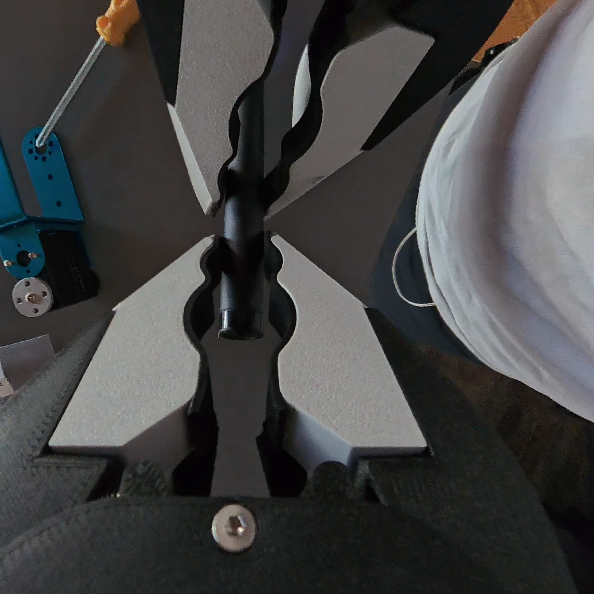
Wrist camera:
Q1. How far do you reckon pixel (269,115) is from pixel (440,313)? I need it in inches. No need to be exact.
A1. ~11 in

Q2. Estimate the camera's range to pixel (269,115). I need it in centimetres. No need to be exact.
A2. The camera is 21 cm from pixel (269,115).

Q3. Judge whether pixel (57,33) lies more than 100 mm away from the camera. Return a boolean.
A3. True

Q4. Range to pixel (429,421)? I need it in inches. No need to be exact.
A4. Pixel (429,421) sits about 3 in away.

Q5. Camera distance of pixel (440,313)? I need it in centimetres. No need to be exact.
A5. The camera is 39 cm from pixel (440,313).

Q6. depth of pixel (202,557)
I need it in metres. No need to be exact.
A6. It's 0.05 m away.

